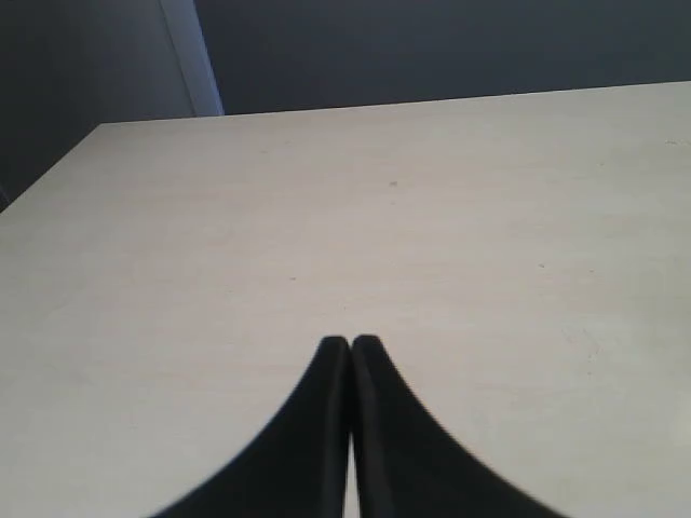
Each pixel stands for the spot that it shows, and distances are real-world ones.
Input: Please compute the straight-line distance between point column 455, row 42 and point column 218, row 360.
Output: approx. 71.6 cm
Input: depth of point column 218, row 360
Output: approx. 35.5 cm
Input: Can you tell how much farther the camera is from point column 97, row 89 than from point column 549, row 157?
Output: approx. 42.9 cm
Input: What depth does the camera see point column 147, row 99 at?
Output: approx. 96.7 cm
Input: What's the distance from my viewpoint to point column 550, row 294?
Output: approx. 36.9 cm
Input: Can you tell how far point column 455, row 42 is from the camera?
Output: approx. 88.3 cm
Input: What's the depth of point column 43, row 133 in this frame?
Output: approx. 99.9 cm
